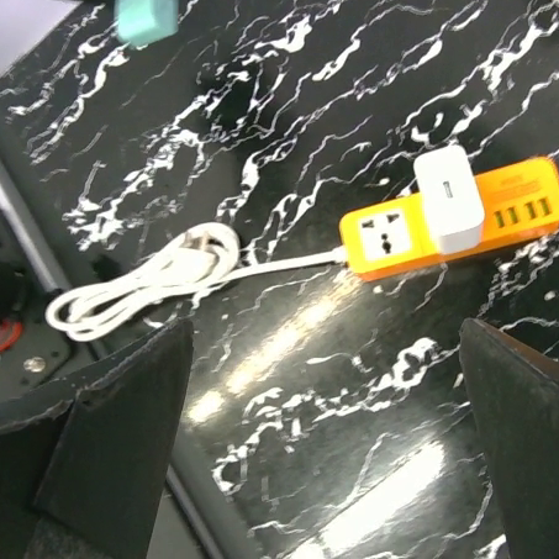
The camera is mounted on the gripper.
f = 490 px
Q: gripper pushed 20cm where it points... still short of the white charger @ column 453, row 207?
A: nope
Q: how far r the fingers from the orange power strip @ column 388, row 241
Tell me briefly.
A: 21.6cm, roughly.
Q: Lateral shift needed to align the end effector with the white charger @ column 453, row 207? Tell me briefly.
A: Probably 7.7cm right.
